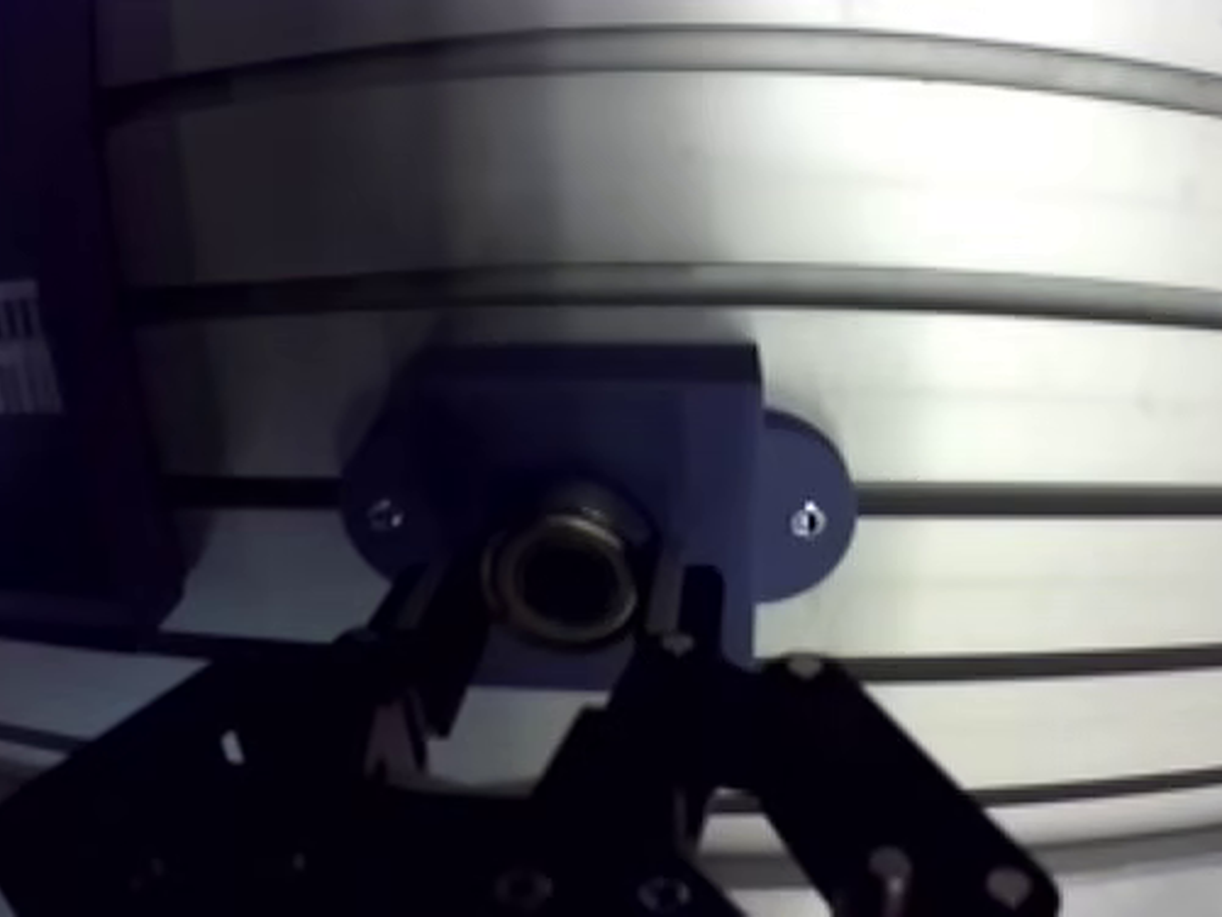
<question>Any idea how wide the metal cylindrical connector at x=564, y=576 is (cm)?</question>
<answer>roughly 2.9cm</answer>
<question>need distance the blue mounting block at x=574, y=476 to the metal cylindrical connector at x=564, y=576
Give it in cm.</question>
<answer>roughly 2.0cm</answer>
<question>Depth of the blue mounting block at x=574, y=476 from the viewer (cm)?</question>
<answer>roughly 18.4cm</answer>
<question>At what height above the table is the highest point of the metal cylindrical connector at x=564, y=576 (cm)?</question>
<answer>roughly 4.4cm</answer>
